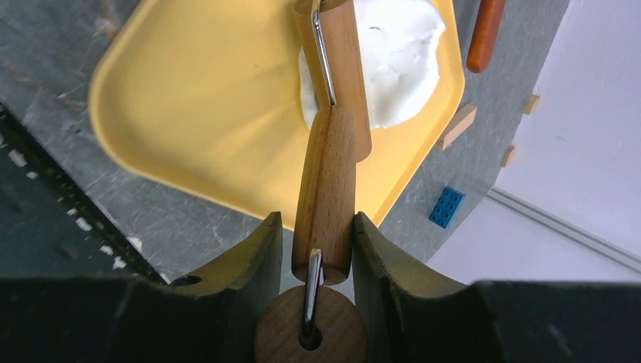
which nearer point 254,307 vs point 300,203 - point 254,307
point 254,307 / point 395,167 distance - 0.298 m
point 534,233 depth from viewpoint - 0.775 m
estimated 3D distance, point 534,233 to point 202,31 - 0.868 m
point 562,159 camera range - 0.693 m
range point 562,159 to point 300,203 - 0.771 m
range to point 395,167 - 0.360 m
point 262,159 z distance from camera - 0.214 m
